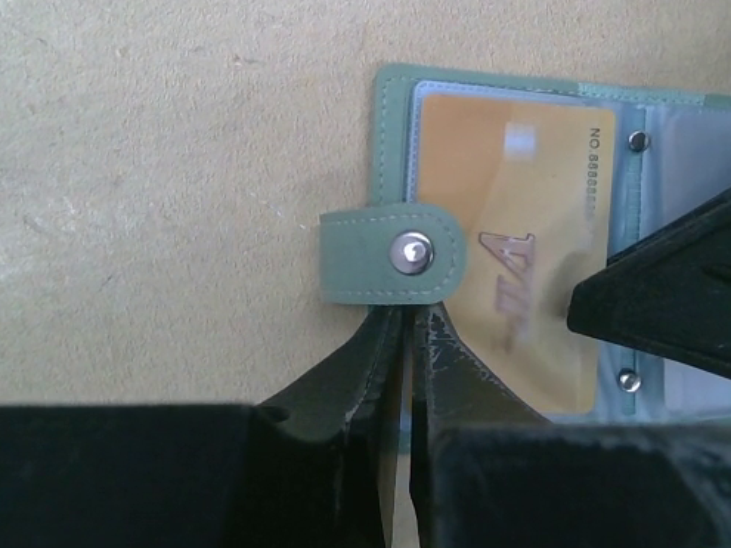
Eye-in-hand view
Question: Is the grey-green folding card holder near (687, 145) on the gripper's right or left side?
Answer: right

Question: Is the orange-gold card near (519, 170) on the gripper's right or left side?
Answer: right

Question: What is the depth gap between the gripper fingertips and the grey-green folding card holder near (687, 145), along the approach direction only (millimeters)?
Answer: 46

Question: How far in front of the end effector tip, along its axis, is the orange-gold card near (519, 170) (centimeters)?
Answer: 3.1

